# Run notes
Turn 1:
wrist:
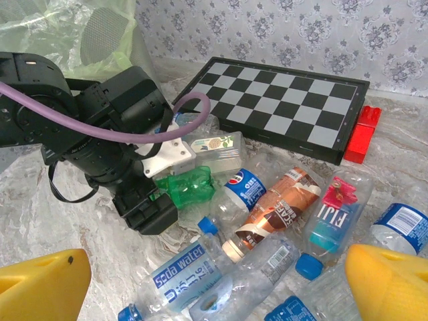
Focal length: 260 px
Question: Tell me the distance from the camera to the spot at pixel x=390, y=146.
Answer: Approx. 17.6 inches

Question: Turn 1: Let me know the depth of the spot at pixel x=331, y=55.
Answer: Approx. 21.5 inches

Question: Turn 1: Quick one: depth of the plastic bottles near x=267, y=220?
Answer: Approx. 14.4 inches

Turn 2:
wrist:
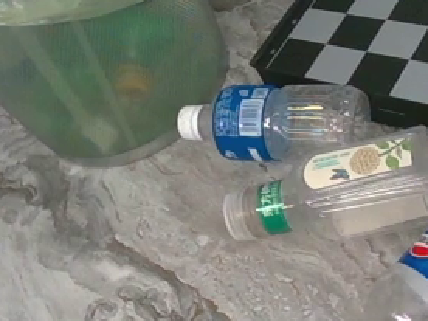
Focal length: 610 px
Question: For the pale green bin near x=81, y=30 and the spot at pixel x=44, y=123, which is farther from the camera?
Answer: The spot at pixel x=44, y=123

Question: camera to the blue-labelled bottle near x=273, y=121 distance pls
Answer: Approx. 18.7 inches

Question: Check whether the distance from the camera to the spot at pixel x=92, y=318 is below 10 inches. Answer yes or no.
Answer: No

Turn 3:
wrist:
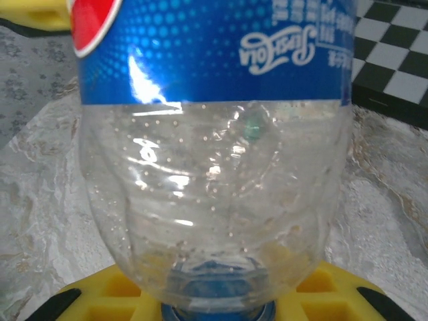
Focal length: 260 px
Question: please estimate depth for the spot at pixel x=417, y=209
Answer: Approx. 11.7 inches

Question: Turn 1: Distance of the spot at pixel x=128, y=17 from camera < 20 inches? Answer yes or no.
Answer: Yes

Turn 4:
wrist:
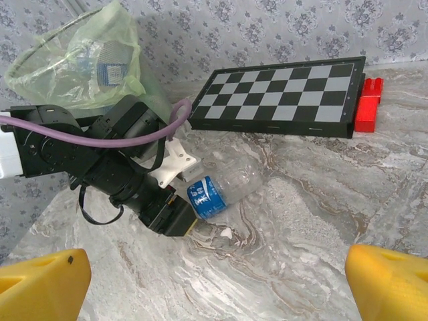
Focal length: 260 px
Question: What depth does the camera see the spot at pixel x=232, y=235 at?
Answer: Approx. 16.8 inches

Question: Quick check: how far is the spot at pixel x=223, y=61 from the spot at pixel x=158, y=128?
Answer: Approx. 18.1 inches

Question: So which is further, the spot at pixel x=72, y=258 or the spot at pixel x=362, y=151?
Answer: The spot at pixel x=362, y=151

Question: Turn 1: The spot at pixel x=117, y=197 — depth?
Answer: Approx. 13.3 inches

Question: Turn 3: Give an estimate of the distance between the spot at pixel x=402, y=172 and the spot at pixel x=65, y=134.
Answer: Approx. 21.1 inches

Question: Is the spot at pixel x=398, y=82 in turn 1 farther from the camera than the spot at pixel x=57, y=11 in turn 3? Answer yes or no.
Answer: Yes

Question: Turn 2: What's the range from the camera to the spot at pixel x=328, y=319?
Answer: Approx. 16.5 inches

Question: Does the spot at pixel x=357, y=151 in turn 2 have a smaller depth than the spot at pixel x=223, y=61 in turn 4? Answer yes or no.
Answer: Yes

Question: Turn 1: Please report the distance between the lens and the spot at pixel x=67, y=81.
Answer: Approx. 10.9 inches

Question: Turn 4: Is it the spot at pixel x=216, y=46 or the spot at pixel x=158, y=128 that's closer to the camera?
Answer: The spot at pixel x=158, y=128

